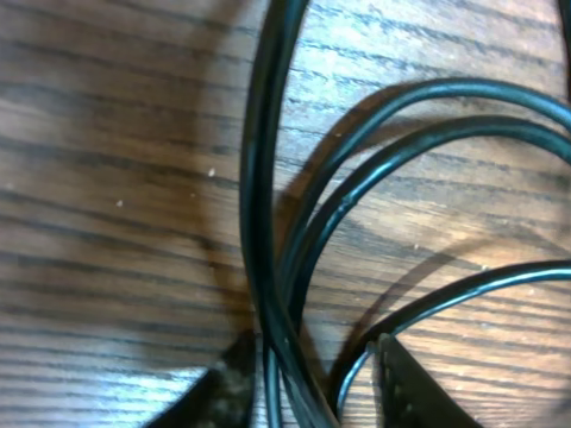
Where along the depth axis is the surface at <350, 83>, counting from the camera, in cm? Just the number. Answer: 8.4
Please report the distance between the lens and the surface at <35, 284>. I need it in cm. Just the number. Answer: 8.4
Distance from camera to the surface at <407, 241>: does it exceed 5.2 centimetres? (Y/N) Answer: Y
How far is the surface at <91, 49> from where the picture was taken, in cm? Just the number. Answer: 7.4
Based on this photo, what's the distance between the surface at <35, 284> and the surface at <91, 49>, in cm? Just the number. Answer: 4.8
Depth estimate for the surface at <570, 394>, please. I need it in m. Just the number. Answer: 0.128
